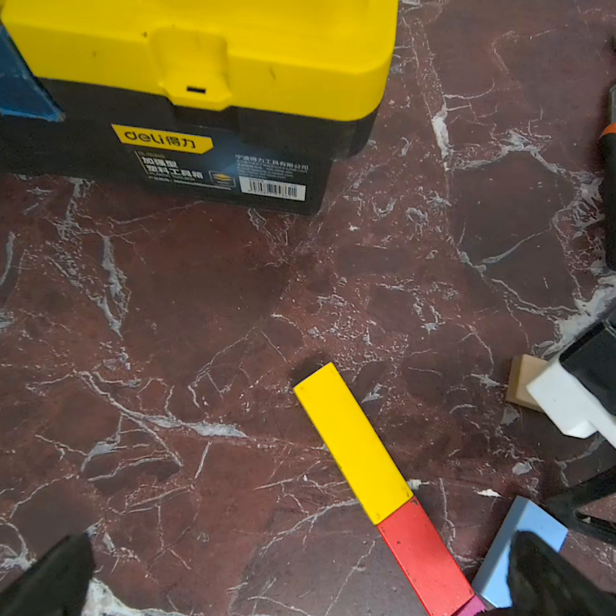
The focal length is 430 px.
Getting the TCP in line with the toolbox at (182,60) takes 5 cm left and 9 cm up.
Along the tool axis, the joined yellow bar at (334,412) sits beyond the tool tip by 15 cm.
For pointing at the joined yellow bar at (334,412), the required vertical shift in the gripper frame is down.
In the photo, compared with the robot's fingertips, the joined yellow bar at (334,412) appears higher.
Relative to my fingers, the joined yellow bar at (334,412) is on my right.
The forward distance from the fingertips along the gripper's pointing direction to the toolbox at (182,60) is 13 cm.
